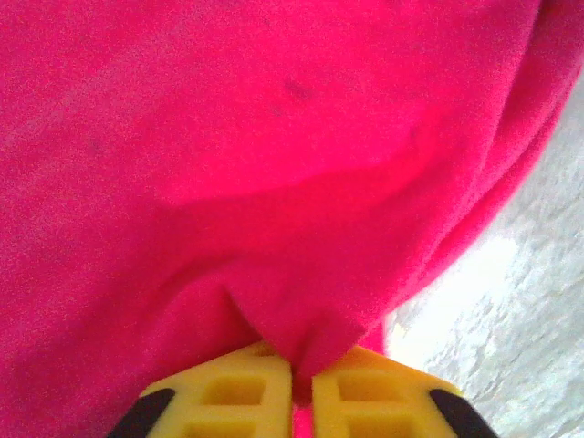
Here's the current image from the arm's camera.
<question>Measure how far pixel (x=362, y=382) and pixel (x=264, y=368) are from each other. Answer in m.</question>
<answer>About 0.02 m.</answer>
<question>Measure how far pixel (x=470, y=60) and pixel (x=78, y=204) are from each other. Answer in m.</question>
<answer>About 0.14 m.</answer>
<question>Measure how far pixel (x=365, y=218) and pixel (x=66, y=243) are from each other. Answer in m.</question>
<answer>About 0.09 m.</answer>
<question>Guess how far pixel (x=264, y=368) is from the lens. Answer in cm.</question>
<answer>The camera is 7 cm from pixel (x=264, y=368).</answer>
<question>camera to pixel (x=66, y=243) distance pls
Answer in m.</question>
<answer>I'd say 0.10 m.</answer>
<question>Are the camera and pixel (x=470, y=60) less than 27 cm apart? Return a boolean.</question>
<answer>True</answer>
